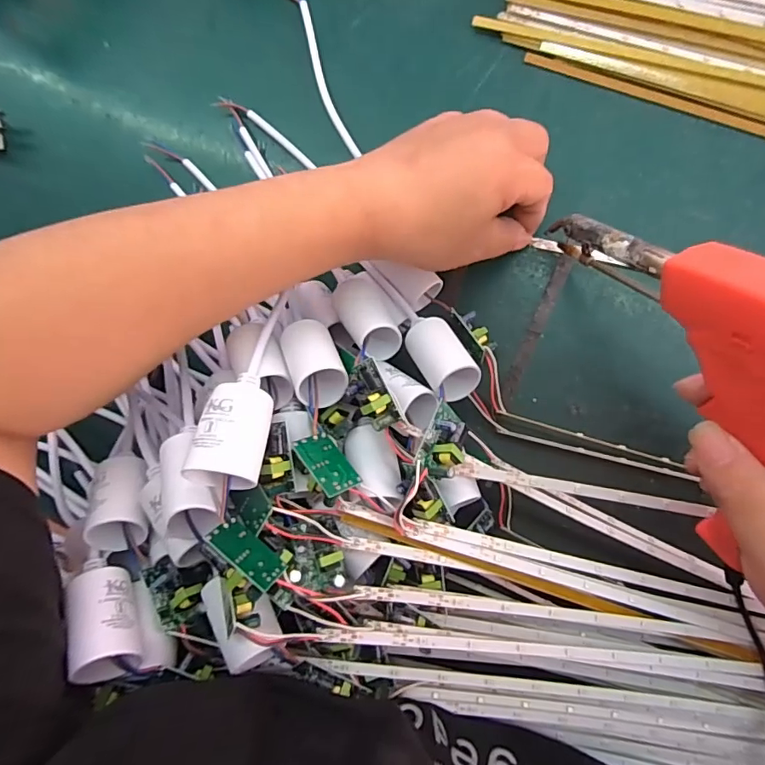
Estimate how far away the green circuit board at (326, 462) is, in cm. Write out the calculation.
Edge pixels: (307, 437), (345, 492)
True span ≈ 3.2 cm
Span in pixels = √((345 - 307)² + (492 - 437)²) = 67 px
Focal length ≈ 500 px
Distance = focal length · true span / span in pixels = 500 · 3.2 / 67 = 23.9 cm
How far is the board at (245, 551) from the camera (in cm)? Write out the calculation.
Edge pixels: (217, 528), (278, 580)
True span ≈ 3.5 cm
Span in pixels = √((278 - 217)² + (580 - 528)²) = 80 px
Distance = focal length · true span / span in pixels = 500 · 3.5 / 80 = 21.9 cm
